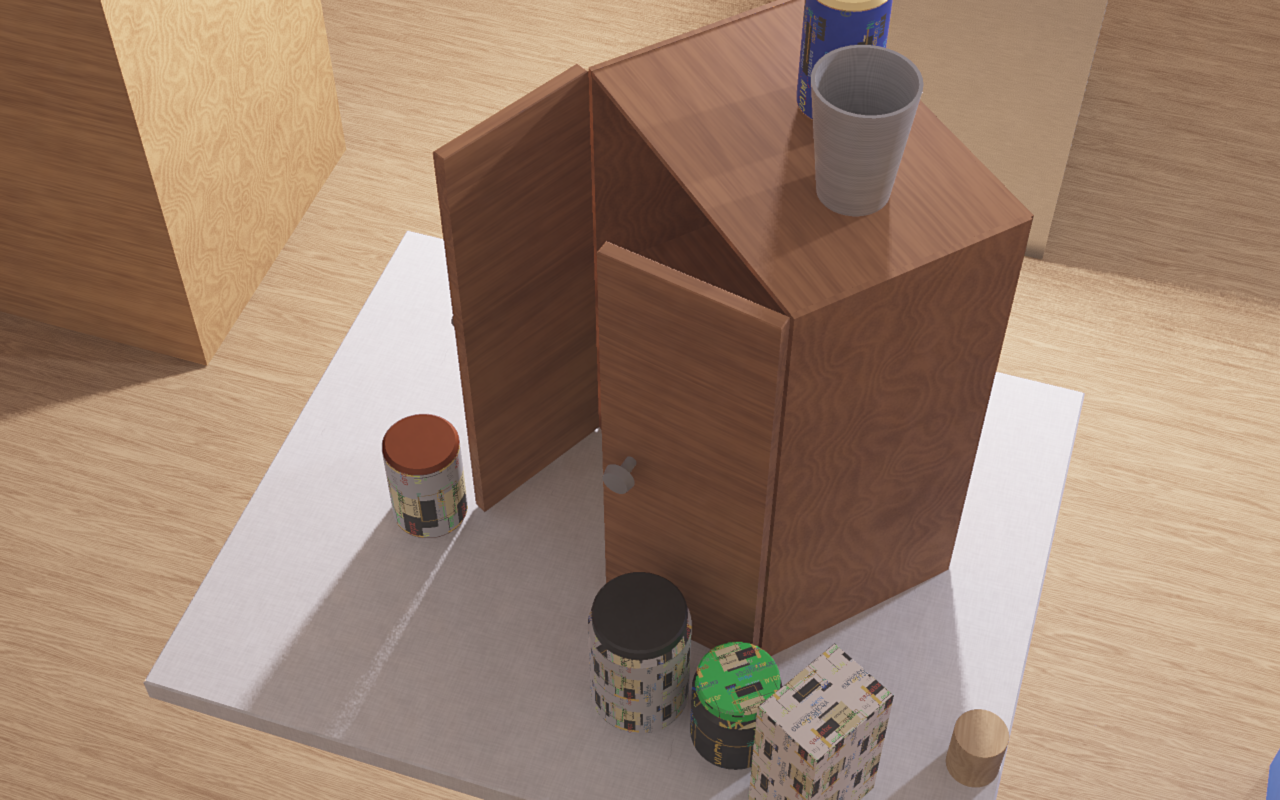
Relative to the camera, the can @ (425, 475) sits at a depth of 164 cm.
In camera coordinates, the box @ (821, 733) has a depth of 140 cm.
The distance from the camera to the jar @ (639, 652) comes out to 148 cm.
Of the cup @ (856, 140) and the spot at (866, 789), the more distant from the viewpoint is the spot at (866, 789).
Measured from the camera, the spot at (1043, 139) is 264 cm away.
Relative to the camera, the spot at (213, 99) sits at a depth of 249 cm.
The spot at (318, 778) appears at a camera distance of 224 cm.
